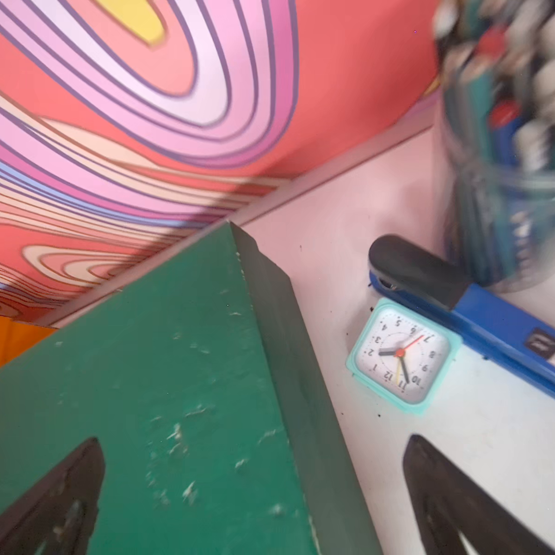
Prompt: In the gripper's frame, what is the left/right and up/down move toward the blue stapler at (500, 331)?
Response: Right: 6 in, then down: 1 in

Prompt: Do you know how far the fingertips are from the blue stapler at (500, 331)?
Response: About 7 in

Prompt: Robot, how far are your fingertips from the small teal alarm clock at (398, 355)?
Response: About 6 in

